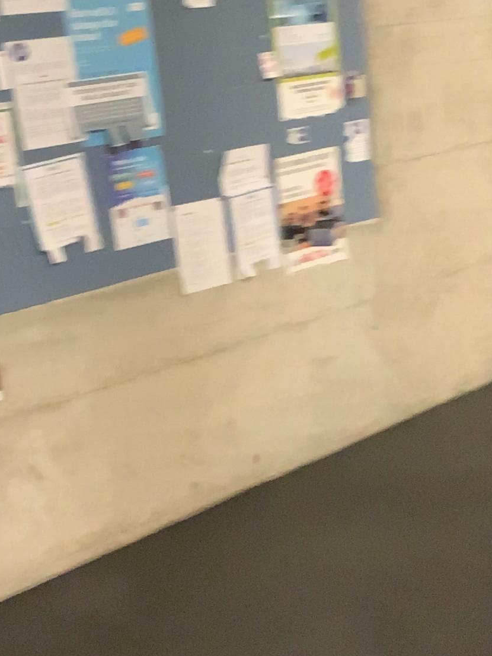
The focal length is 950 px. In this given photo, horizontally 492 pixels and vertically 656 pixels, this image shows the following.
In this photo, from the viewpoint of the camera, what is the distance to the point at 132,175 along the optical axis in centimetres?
291

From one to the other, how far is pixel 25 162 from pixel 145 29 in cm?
57

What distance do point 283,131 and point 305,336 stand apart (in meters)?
0.74

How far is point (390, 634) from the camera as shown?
97.4 inches

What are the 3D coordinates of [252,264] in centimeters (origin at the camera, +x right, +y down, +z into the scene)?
(2, -22, 325)

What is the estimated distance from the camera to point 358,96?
3435mm

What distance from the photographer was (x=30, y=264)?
2.73 m

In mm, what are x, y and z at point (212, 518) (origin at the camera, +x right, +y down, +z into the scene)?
(-114, 644, 3199)

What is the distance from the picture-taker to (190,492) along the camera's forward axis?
127 inches

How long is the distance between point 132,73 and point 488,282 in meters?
1.92

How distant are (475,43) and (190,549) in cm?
226

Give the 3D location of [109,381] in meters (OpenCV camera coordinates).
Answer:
(-0.43, 0.17, 2.96)

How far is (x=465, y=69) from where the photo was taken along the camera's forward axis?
12.4 ft

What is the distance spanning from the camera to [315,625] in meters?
2.55

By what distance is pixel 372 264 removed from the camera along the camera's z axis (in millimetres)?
3609

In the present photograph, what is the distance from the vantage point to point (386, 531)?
300 cm
